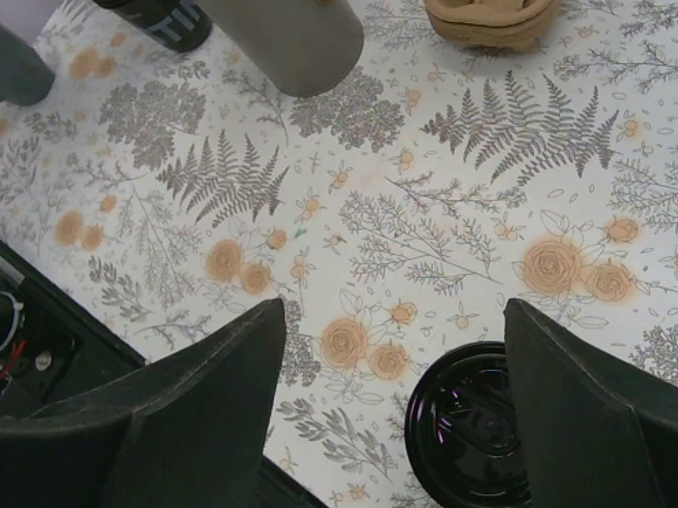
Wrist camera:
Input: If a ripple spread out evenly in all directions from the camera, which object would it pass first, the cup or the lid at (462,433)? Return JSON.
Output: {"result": "the lid"}
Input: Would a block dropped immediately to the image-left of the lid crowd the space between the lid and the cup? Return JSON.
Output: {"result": "yes"}
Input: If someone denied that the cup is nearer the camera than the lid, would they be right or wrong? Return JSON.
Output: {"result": "right"}
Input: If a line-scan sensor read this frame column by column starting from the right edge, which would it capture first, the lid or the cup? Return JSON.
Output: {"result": "the lid"}
